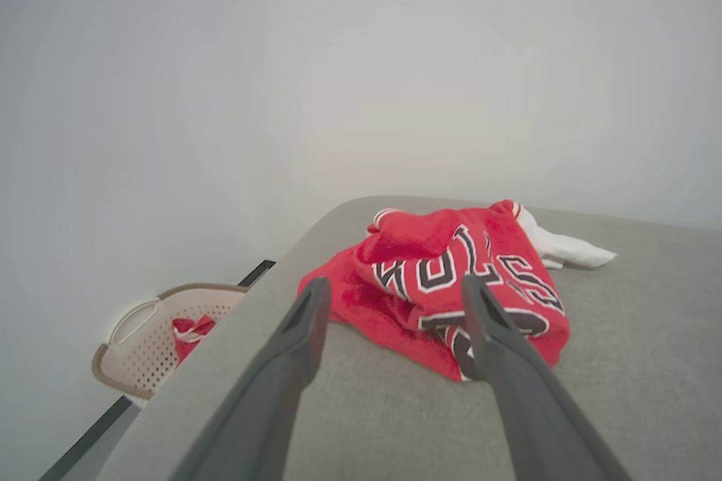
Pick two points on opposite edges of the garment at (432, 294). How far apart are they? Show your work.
Real span ≈ 12.8 cm
Endpoints: (426, 215), (438, 371)
Span in the image = sqrt((438 - 426)^2 + (371 - 215)^2) = 156 px
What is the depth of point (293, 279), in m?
0.371
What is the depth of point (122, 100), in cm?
55.1
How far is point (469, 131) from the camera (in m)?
0.620
